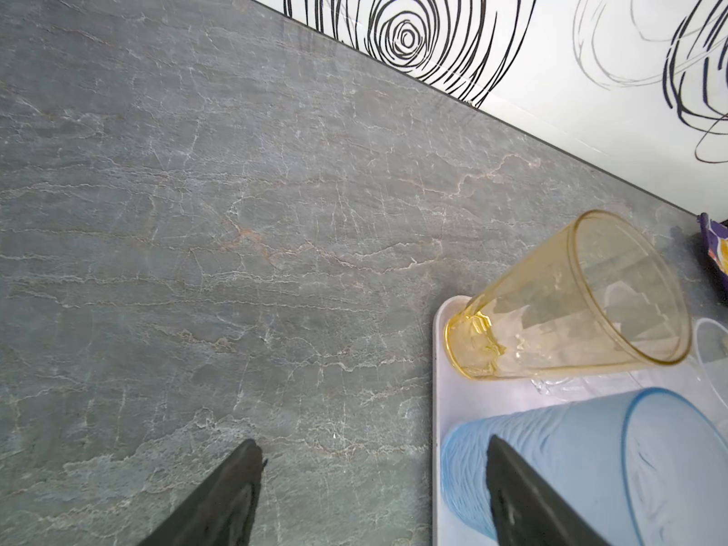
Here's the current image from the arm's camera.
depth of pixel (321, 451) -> 0.206 m.
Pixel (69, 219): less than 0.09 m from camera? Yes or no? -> No.
